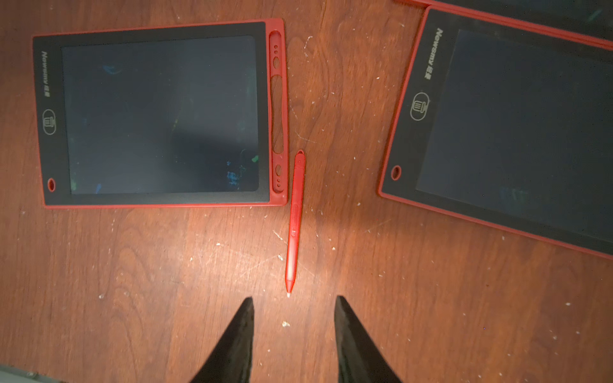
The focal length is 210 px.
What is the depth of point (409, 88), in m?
0.172
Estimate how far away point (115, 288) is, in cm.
19.2
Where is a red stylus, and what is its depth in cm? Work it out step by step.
Position in the image: (301, 160)
Edge pixels: (289, 296), (300, 149)
Size in the image = √((300 - 289)² + (296 - 149)²) = 147 px
Actual size ≈ 11.8 cm
Distance = focal length × actual size / size in the image = 210 × 11.8 / 147 = 16.9 cm
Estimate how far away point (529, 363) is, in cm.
18.2
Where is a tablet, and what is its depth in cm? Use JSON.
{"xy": [499, 156], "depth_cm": 17.4}
